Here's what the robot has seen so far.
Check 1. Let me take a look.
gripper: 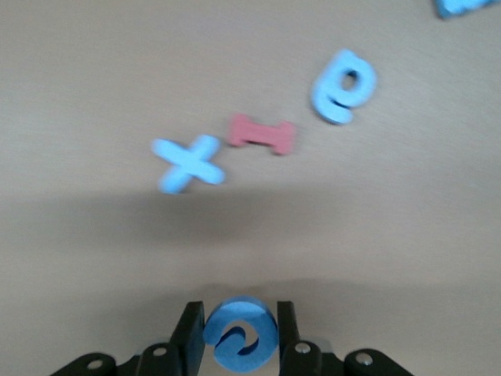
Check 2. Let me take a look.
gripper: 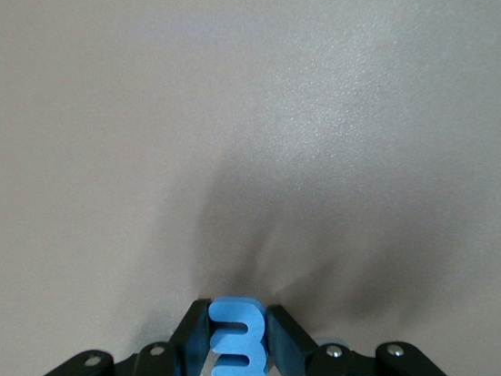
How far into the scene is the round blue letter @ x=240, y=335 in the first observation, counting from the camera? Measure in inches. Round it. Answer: roughly 6 in
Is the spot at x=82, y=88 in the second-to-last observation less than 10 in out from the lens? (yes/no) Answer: yes
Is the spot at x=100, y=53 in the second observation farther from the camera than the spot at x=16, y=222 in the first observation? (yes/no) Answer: no
